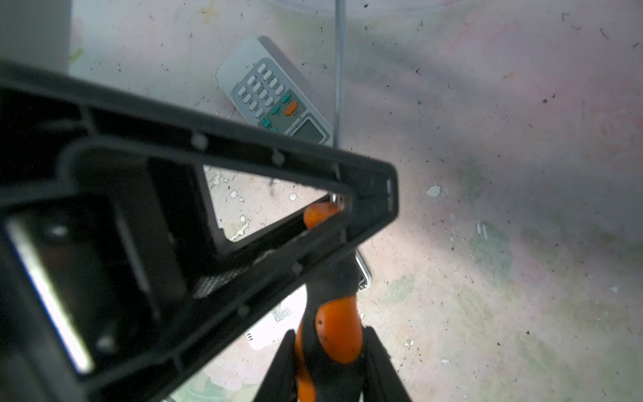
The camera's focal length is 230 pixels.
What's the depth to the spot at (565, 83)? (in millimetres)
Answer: ~181 mm
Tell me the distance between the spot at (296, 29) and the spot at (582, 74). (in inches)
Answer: ~9.6 in
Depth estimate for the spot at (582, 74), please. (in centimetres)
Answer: ~17.9 cm
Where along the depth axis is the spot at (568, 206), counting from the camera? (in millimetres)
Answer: ~180 mm
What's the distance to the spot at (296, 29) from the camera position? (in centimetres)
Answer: ~22.2 cm
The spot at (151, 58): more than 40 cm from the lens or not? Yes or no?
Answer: No
